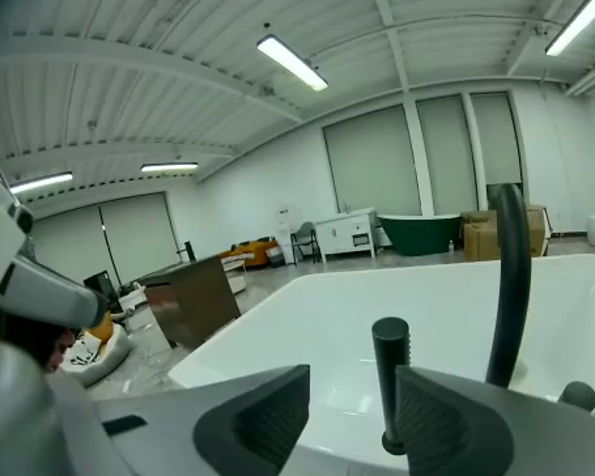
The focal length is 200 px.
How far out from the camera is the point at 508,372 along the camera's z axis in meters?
0.075

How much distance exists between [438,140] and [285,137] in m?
2.927

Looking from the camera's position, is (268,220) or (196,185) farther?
(196,185)

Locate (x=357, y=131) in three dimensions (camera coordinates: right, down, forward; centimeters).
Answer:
(102.7, -202.4, 341.7)

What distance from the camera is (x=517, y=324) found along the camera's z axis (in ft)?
0.246

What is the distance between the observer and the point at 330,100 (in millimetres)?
3289

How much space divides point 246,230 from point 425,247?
4.021 meters

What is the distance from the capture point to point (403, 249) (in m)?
2.745

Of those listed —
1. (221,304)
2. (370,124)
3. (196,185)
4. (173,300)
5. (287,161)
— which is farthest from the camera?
(196,185)

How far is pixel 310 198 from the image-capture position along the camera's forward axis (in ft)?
13.148

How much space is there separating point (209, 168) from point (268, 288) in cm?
394.2

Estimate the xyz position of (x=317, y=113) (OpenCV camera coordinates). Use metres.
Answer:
(0.270, -2.340, 3.479)

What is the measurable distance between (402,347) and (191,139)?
4.657 meters

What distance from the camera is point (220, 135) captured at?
387.1cm

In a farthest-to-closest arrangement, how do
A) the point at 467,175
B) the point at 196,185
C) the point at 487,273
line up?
the point at 196,185 → the point at 467,175 → the point at 487,273

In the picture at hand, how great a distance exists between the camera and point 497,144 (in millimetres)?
2125

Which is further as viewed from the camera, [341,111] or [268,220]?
[268,220]

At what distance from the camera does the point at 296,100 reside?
126.29 inches

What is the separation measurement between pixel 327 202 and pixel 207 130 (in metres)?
2.641

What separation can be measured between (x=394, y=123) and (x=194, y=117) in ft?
10.892

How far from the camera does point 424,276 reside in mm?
665

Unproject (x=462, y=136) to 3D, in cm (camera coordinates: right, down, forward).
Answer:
(260.2, -184.4, 245.2)

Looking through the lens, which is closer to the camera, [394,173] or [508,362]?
[508,362]
